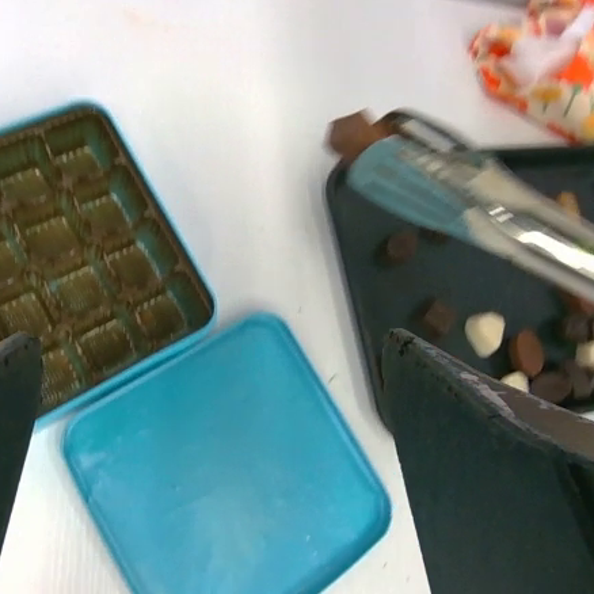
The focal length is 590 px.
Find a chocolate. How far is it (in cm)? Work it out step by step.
Location: (526, 350)
Opposite edges: (526, 330), (526, 374)
Apparent size = 374 - 330 = 44 px
Actual size ~ 3.8 cm
Depth = focal length * actual size / apparent size = 590 * 3.8 / 44 = 51.0 cm
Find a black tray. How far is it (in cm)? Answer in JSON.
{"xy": [454, 274], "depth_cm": 50.5}
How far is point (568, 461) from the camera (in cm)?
7.1
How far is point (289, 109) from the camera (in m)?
0.511
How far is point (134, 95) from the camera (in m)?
0.477
